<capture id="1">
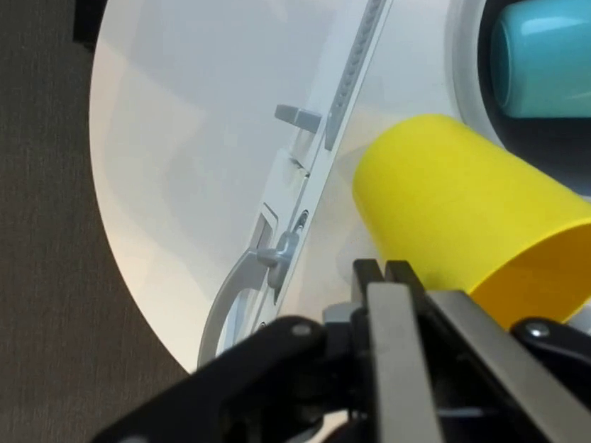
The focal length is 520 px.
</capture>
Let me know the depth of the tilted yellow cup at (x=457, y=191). 6.8 inches
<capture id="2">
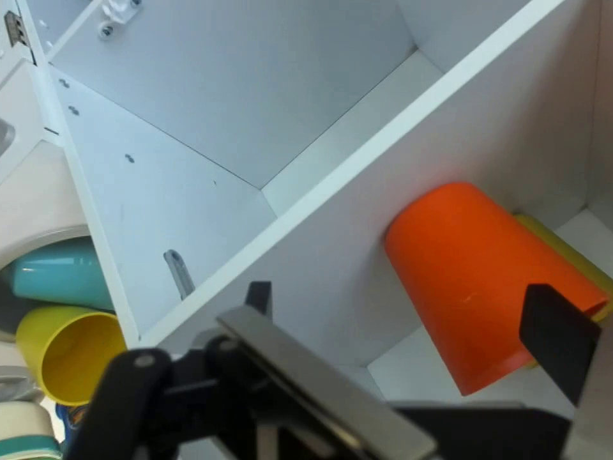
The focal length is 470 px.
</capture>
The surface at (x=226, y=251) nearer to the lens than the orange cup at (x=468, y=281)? no
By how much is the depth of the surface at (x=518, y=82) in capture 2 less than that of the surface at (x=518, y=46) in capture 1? 2.2 inches
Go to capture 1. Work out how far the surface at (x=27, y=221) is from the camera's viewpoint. 53.3 inches
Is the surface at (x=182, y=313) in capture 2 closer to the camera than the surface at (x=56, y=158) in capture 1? yes
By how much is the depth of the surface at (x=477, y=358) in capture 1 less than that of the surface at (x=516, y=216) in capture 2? 8.2 inches
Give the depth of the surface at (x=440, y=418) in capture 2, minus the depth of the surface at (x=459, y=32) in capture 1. -5.9 inches
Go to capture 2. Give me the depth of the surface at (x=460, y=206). 8.9 inches
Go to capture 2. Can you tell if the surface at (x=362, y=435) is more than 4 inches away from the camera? no
